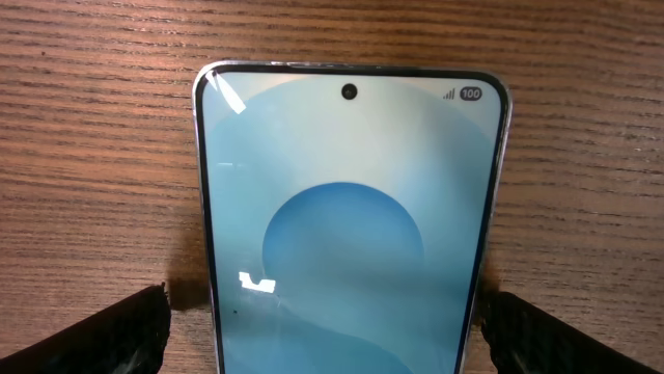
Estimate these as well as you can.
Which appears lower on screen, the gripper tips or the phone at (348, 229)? The gripper tips are lower in the image.
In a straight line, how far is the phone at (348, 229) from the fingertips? Around 0.025 m, I'd say.
